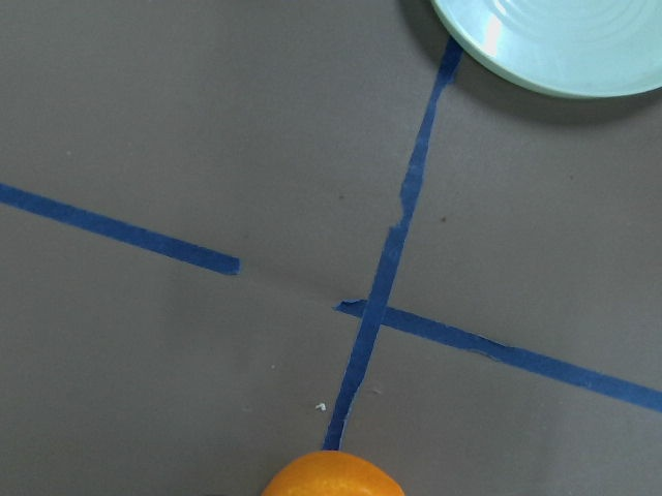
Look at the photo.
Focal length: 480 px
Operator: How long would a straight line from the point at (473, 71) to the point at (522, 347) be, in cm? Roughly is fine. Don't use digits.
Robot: Fifteen centimetres
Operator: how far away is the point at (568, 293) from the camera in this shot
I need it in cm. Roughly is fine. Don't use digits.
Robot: Twenty-five centimetres
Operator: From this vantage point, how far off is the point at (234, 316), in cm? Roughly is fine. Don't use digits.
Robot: Twenty-four centimetres
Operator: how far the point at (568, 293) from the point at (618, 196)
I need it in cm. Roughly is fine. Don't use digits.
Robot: Six centimetres
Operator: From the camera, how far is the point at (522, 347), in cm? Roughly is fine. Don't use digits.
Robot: Twenty-four centimetres
